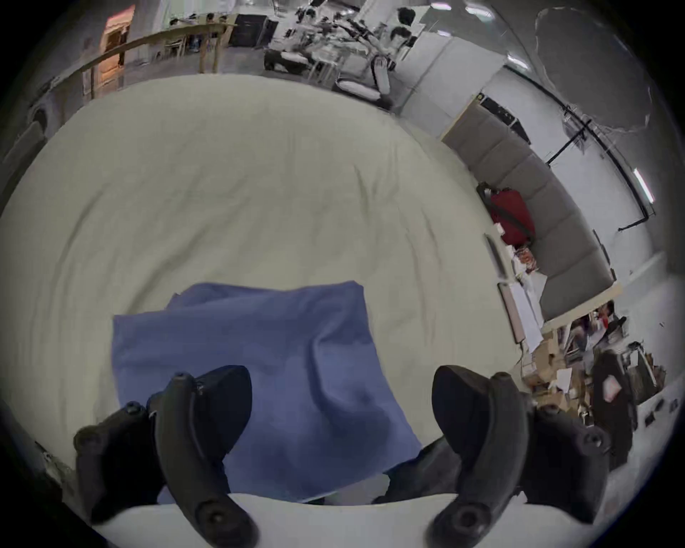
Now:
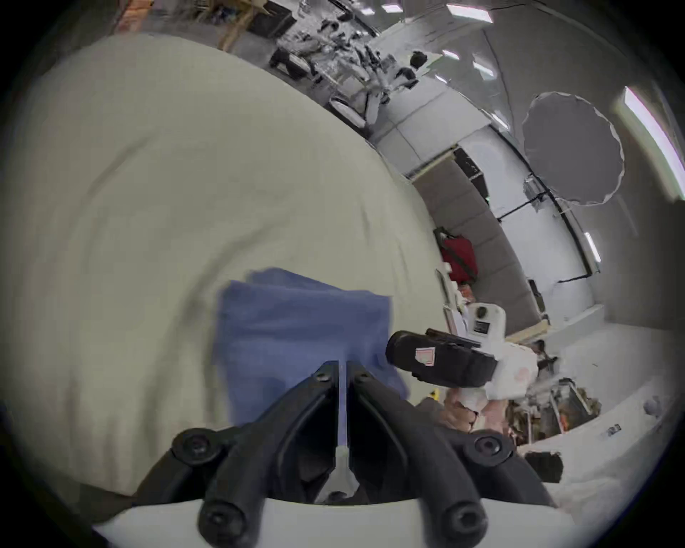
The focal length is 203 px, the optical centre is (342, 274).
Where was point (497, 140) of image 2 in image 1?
[520, 80]
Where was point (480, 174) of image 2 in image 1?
[516, 121]
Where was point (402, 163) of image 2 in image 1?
[432, 125]
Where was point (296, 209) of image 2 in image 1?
[250, 202]
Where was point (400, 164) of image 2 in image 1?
[429, 126]
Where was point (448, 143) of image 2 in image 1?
[471, 94]
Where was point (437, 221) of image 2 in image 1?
[479, 176]
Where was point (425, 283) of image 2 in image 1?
[467, 255]
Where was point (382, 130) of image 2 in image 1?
[401, 97]
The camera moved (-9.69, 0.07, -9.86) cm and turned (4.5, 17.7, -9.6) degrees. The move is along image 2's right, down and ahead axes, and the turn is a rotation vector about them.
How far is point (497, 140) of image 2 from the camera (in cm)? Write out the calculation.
Same point in image 1: (520, 80)
Lens distortion: too large to triangulate
Depth ≈ 480.5 cm
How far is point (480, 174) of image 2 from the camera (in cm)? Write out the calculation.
Same point in image 1: (516, 121)
Lens distortion: too large to triangulate
Depth ≈ 317.2 cm
